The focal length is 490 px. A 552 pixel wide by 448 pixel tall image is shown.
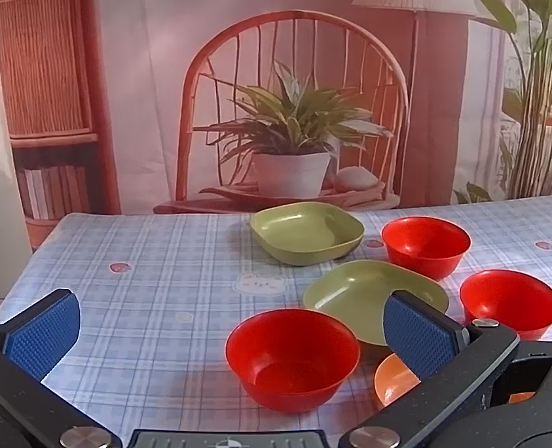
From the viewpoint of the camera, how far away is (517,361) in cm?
9.1

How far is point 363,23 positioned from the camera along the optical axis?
731mm

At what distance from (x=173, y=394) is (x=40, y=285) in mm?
255

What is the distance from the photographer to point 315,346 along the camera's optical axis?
1.441 feet

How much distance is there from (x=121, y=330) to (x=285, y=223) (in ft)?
0.95

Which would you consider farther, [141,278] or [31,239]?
[31,239]

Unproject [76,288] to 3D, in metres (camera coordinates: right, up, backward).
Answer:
(-0.236, -0.081, -0.553)

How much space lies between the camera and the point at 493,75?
0.79 meters

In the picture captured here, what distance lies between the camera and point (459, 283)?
0.57m

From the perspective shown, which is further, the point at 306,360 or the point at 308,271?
the point at 308,271

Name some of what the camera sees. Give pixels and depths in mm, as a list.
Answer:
- red bowl [293,358]: 445 mm

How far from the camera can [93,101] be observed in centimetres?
74.6

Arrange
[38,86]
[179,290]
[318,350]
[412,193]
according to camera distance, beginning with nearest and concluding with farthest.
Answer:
1. [318,350]
2. [179,290]
3. [38,86]
4. [412,193]

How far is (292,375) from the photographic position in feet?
1.42

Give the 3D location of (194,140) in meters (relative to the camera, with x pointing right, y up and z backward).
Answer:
(-0.135, 0.137, -0.799)

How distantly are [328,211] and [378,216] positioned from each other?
9.5cm

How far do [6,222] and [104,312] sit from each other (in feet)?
2.89

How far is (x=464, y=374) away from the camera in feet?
0.26
